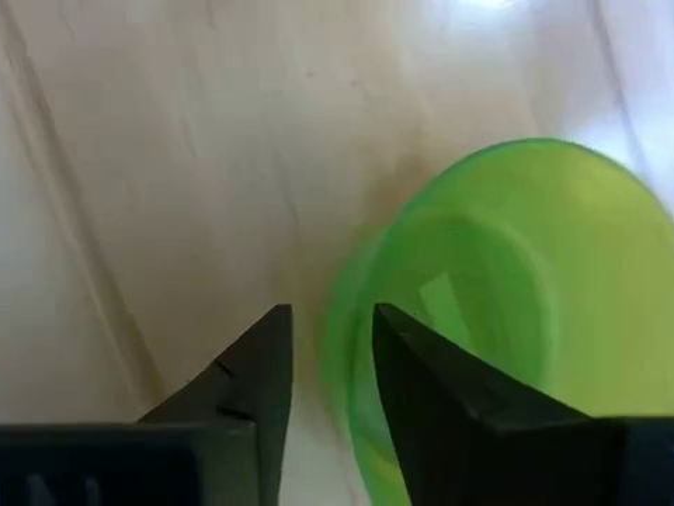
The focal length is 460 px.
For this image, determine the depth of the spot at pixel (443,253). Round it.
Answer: Approximately 14 centimeters.
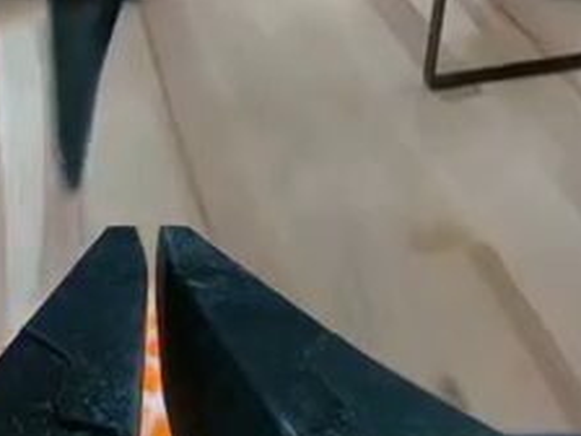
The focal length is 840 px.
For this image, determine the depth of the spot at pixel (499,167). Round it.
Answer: Approximately 44 centimeters.
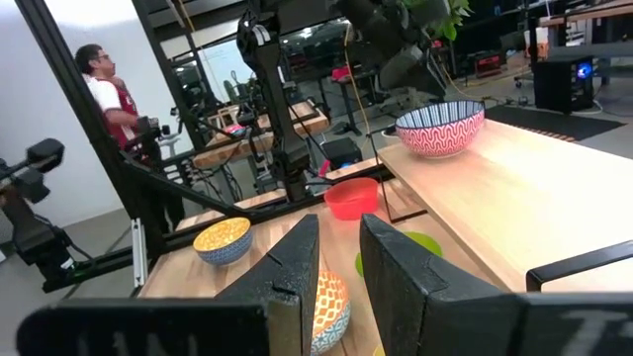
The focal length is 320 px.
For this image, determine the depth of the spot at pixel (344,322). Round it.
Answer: Approximately 37 centimeters.
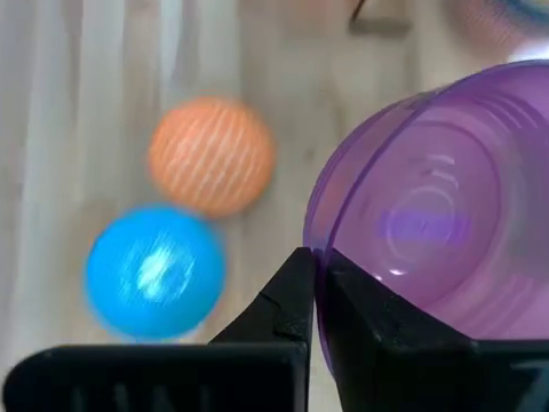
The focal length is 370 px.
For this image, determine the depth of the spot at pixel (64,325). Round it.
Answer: Approximately 37 centimeters.
